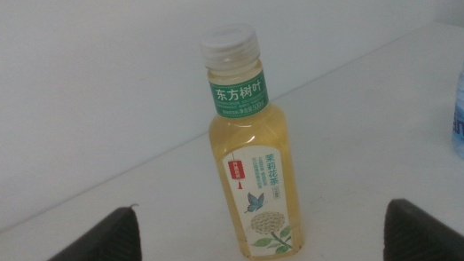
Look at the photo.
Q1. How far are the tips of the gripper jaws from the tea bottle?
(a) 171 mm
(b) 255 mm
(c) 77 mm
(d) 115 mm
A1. (a)

